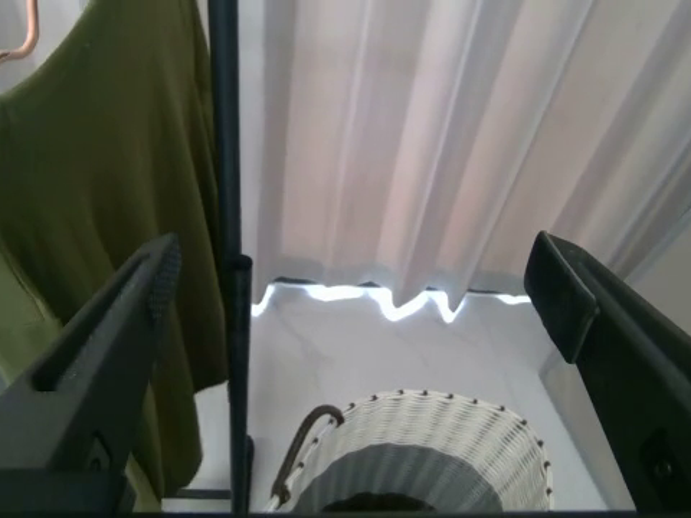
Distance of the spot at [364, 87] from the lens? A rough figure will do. ~1.04 metres
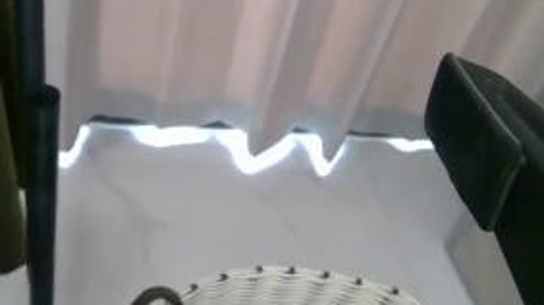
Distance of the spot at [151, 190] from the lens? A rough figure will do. ~1.35 metres
